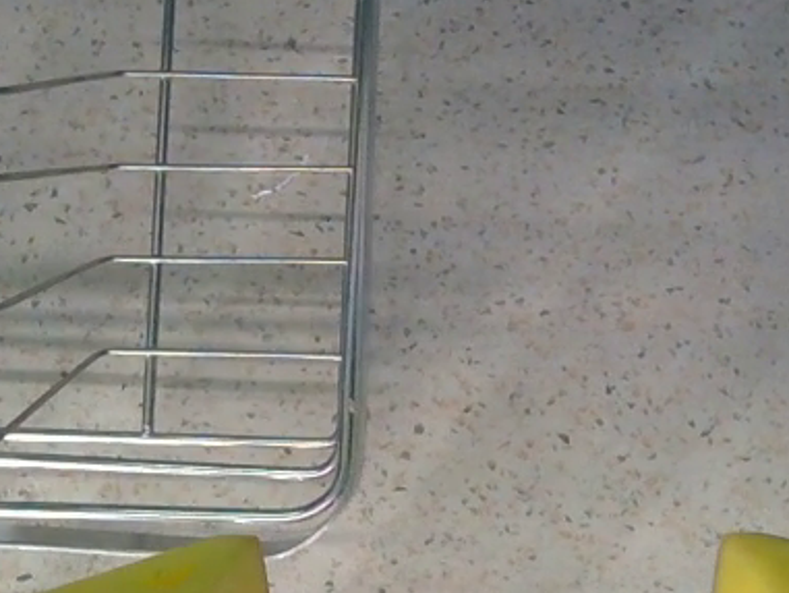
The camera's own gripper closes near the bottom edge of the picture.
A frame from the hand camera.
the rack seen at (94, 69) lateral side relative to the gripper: left
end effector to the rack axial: 22.4 centimeters
